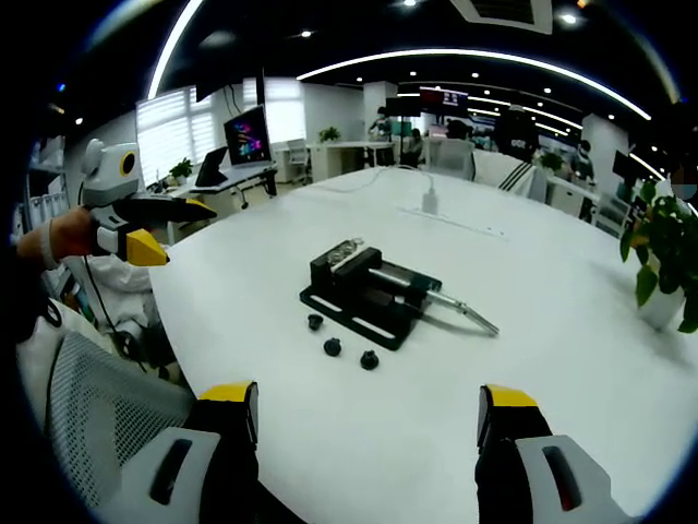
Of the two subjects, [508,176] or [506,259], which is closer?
[506,259]

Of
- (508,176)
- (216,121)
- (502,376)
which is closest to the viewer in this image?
(502,376)

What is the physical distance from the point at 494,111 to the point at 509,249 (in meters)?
5.70

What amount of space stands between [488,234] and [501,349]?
0.33 meters

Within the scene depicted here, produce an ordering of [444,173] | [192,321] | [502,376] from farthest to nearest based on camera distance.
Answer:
1. [444,173]
2. [192,321]
3. [502,376]

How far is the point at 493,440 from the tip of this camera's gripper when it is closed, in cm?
7.9

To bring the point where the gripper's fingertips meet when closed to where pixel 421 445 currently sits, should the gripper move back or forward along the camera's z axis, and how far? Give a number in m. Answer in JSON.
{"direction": "forward", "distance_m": 0.022}

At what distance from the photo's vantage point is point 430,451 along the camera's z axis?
143 millimetres

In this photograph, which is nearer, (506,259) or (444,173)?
(506,259)

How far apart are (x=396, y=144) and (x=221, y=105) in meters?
3.56

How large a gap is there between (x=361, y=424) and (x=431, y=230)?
0.41 meters

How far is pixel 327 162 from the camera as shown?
366.0 cm

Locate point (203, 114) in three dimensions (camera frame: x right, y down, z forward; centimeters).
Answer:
(-295.4, -305.6, 271.0)

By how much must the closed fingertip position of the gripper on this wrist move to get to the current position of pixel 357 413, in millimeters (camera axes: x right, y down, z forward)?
(-8, 56, 52)

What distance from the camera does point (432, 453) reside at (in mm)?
141

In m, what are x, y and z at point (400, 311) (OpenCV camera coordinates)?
(0.042, 0.036, 0.247)

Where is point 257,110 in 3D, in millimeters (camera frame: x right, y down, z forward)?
(-374, -602, 609)

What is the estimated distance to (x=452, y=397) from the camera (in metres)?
0.18

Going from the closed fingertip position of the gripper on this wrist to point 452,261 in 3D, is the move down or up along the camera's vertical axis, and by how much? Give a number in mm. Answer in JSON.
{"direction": "up", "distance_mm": 90}

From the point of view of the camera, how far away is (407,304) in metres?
0.26

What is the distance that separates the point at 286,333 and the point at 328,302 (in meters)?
0.07

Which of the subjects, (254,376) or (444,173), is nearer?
(254,376)

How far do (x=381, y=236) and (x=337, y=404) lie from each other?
335 mm

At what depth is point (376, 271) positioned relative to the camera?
0.28 metres

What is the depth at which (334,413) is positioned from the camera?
0.580ft

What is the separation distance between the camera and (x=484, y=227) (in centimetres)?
49.3

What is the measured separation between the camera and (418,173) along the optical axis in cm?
104.3
